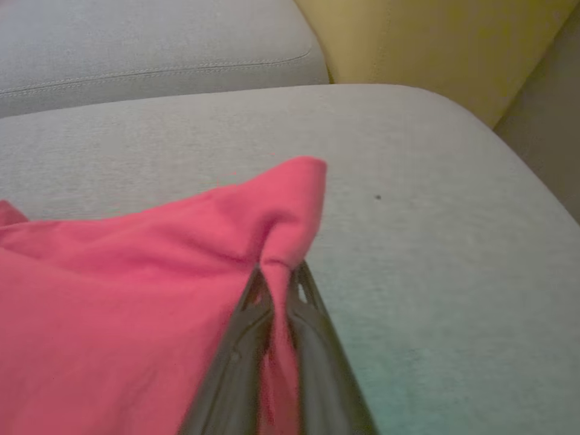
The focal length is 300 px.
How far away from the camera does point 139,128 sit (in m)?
0.255

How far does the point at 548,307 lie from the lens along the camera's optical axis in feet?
0.575

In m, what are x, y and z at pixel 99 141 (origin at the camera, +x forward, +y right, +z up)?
(0.239, -0.156, 0.062)

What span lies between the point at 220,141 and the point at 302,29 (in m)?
0.346

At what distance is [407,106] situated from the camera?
1.044 feet

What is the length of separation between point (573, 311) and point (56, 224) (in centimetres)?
30.8

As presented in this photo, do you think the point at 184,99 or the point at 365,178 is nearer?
the point at 365,178

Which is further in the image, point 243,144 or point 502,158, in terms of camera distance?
point 502,158

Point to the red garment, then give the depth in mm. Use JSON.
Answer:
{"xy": [70, 314], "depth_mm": 125}

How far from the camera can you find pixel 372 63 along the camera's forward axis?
450mm

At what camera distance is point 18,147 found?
0.232 meters

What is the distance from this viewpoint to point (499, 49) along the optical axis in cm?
44.3

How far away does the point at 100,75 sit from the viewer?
0.391 metres

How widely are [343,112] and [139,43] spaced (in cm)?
31.5

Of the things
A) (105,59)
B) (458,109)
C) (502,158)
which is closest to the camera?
(502,158)

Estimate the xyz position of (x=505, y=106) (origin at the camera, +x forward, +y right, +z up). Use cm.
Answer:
(53.0, 36.7, 19.0)

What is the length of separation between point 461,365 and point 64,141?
0.320 m

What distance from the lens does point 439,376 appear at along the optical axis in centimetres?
14.5
